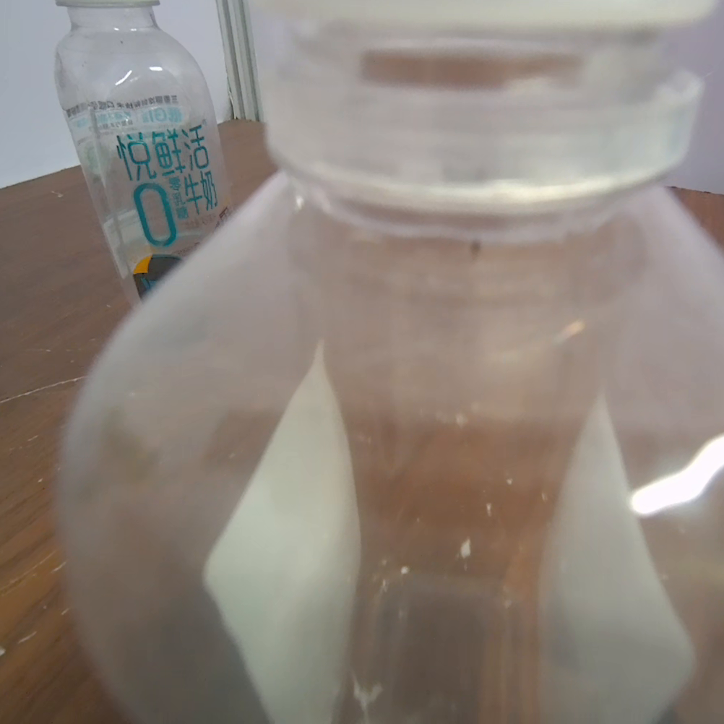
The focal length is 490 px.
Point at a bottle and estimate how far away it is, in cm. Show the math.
Location: (131, 84)
Endpoints: (71, 130), (206, 87)
Span in pixels = √((206 - 71)² + (130 - 87)²) = 142 px
True span ≈ 6.3 cm
Distance from the camera = focal length × true span / span in pixels = 490 × 6.3 / 142 = 21.7 cm
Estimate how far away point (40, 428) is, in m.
0.21
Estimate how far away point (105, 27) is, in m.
0.20
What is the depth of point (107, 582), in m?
0.16
